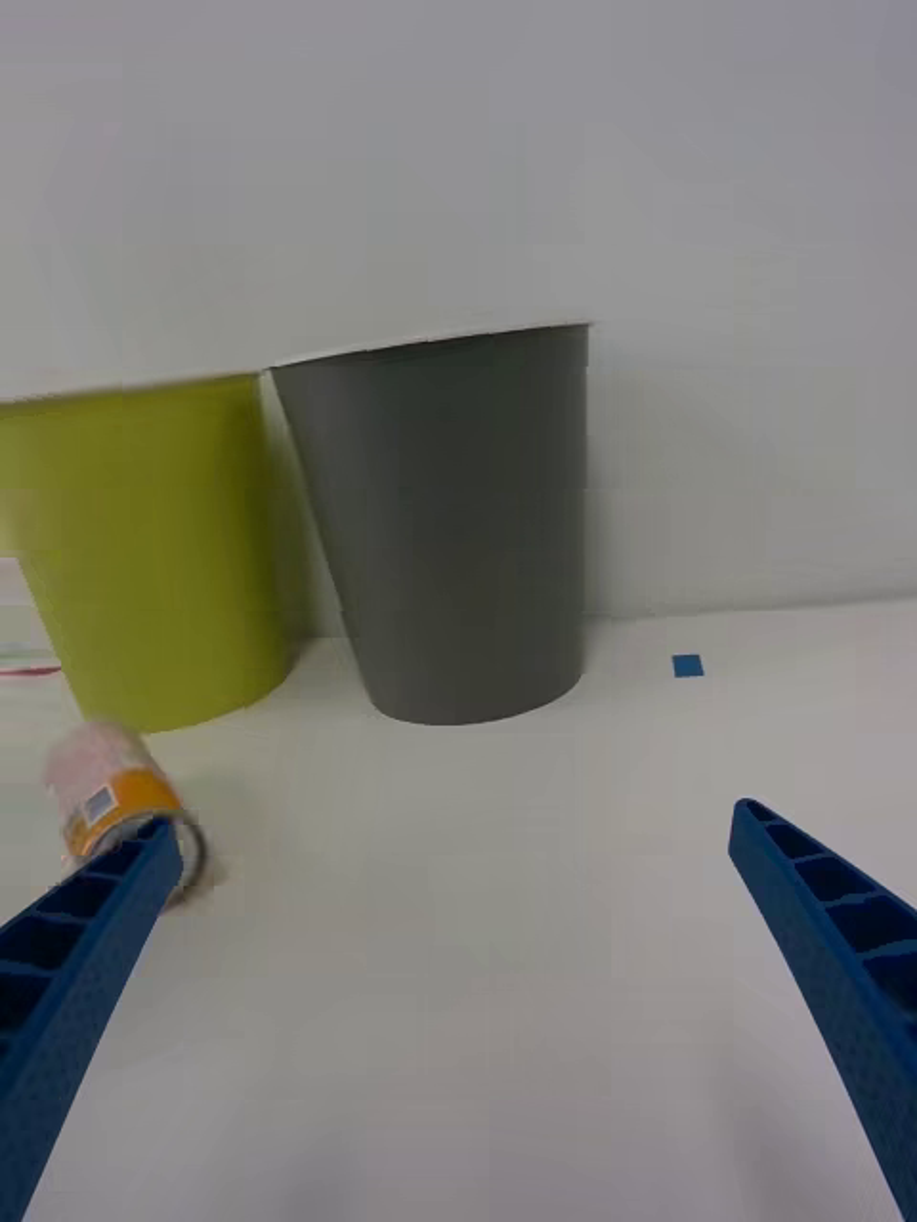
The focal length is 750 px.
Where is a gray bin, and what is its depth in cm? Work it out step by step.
Location: (449, 516)
Edges: (429, 343), (472, 720)
Apparent size = √((472 - 429)² + (720 - 343)²) = 379 px
Real size ≈ 22.4 cm
Depth = focal length · real size / apparent size = 750 · 22.4 / 379 = 44.3 cm
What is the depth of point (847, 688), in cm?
45.0
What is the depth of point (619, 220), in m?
0.512
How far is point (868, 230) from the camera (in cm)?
49.5
